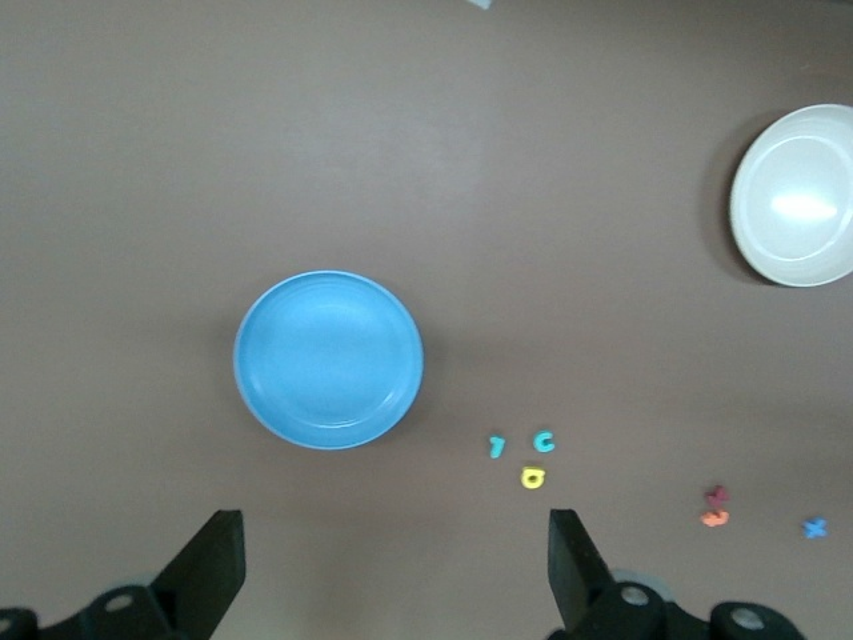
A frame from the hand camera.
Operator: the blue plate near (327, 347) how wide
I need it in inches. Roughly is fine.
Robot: 8 inches
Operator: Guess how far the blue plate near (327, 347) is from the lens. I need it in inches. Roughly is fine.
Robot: 22 inches
